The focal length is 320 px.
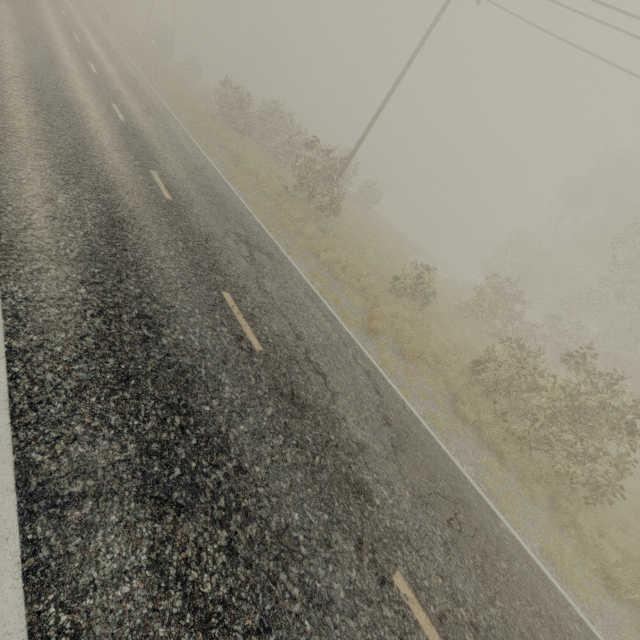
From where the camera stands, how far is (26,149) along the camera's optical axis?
727 cm

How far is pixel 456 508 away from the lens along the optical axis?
6012 mm

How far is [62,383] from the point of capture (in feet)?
12.8

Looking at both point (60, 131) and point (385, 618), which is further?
point (60, 131)

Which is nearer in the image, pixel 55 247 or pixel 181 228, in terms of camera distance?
pixel 55 247

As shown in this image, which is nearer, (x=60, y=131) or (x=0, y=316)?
(x=0, y=316)

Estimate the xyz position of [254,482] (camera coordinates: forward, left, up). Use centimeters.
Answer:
(421, 86, -214)

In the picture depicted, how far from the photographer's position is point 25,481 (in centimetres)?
308

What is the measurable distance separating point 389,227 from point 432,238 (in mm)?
34342

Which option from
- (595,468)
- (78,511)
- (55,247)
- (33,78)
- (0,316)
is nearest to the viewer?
(78,511)

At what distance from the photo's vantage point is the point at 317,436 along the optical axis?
5395 mm

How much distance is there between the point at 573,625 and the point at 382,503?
13.3 ft

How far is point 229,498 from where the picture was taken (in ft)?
12.8

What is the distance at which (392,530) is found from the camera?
480 cm

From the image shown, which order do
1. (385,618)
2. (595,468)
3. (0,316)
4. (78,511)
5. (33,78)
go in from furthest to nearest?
(33,78) → (595,468) → (0,316) → (385,618) → (78,511)

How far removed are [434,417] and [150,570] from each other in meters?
7.05

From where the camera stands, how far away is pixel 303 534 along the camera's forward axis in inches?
159

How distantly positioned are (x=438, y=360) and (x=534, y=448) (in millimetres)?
4028

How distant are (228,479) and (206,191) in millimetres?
10164

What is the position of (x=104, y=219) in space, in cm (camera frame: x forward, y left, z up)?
(680, 458, 213)
